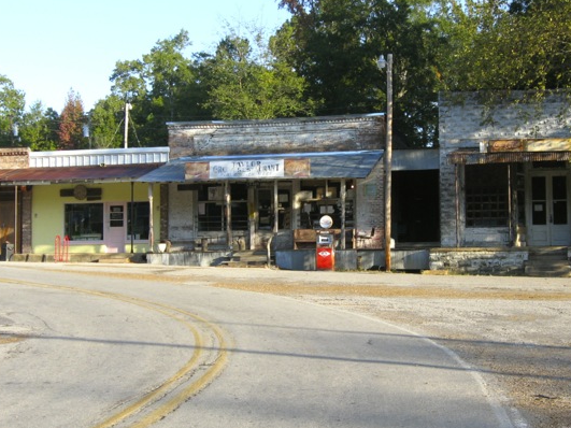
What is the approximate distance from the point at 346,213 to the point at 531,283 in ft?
31.4

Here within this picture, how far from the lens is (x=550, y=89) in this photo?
25.6 m

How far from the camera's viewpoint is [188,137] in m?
31.4

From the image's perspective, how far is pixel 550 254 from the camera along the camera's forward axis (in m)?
24.6

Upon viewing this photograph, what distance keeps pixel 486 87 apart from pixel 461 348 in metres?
16.4

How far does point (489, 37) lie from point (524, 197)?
6101 mm

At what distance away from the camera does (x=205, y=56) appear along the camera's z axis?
175 ft

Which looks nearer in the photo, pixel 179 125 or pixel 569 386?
pixel 569 386

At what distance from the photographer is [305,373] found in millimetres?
9301

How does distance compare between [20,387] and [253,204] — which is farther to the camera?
[253,204]

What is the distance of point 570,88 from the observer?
23992mm

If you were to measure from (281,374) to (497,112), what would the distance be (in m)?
19.2

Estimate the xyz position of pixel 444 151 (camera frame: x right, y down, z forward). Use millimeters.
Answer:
(5659, -2237, 26246)

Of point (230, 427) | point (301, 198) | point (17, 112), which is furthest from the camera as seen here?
point (17, 112)

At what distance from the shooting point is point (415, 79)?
140ft

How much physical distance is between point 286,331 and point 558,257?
14.8 m

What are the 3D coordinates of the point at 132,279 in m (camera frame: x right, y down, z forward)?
(-4.66, 1.98, 22.74)

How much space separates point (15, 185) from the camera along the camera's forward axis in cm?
3168

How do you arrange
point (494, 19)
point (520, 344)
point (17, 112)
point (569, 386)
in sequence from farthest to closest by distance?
point (17, 112) > point (494, 19) > point (520, 344) > point (569, 386)

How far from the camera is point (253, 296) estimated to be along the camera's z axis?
18259 millimetres

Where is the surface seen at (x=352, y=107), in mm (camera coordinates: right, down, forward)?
(3867, -6206, 42780)

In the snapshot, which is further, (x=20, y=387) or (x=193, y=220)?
(x=193, y=220)

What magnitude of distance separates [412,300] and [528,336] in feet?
17.1
